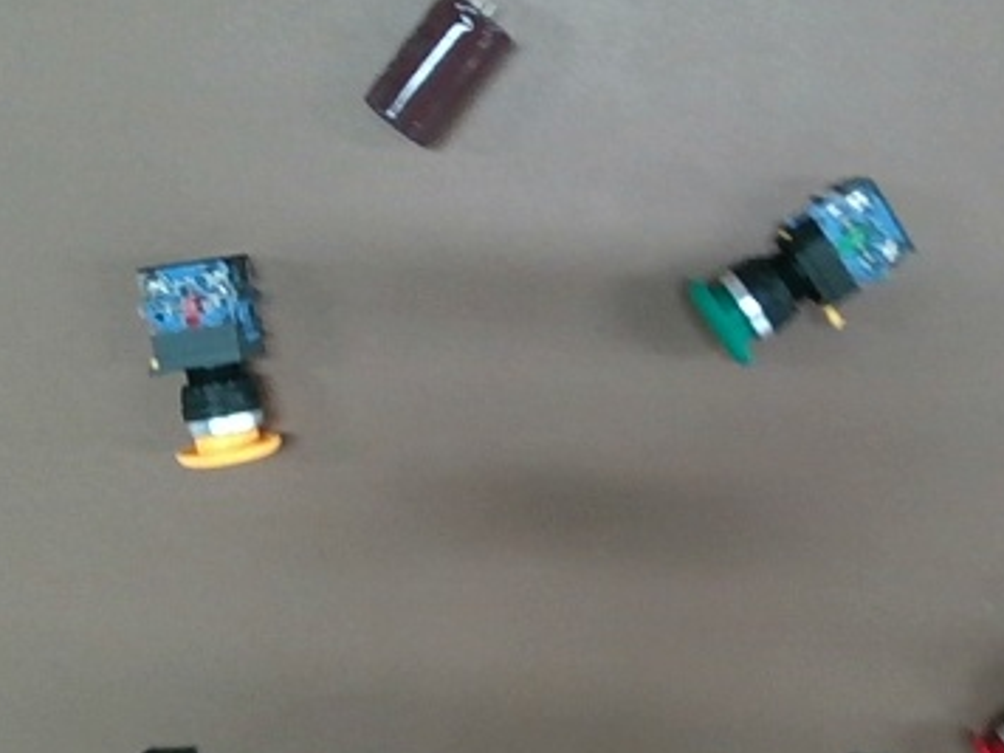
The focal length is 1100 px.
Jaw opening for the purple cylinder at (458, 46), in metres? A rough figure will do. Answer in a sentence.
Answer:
The true width of the purple cylinder at (458, 46) is 0.03 m.
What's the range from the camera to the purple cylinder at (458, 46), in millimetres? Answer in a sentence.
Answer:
The depth of the purple cylinder at (458, 46) is 385 mm.
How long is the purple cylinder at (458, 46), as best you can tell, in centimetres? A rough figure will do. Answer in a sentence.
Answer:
Physically, the purple cylinder at (458, 46) is about 5 cm in length.
